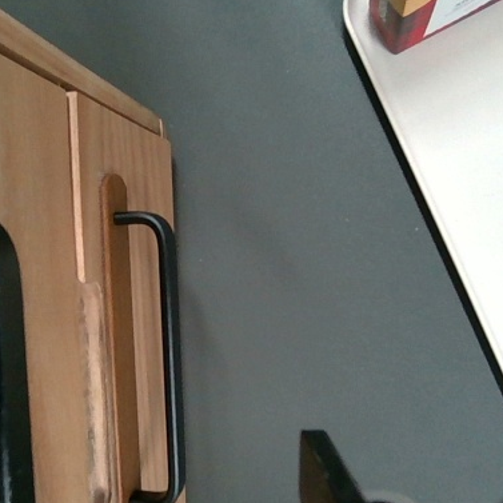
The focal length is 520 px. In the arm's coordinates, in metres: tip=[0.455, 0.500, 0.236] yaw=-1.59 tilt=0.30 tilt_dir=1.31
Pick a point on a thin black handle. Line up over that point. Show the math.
Thin black handle: at (144, 502)
Spot straight below the gripper: (260, 312)
Gap right in the picture ≈ -0.047 m
Gap up in the picture ≈ -0.088 m
Picture right, in the arm's axes = (cos(yaw), sin(yaw)) = (cos(-1.59), sin(-1.59)) = (-0.019, -1.000)
Picture up, in the arm's axes = (-sin(yaw), cos(yaw)) = (1.000, -0.019)
Move = gap right · picture right + gap up · picture up = -0.047 · (-0.019, -1.000) + (-0.088) · (1.000, -0.019) = (-0.087, 0.049) m
Goal = tip + move = (0.455, 0.500) + (-0.087, 0.049) = (0.368, 0.549) m
Distance to move = √((-0.087)² + 0.049²) = 0.100 m
Lined up to begin with (within 0.02 m)? 0.100 ≥ 0.02, so no
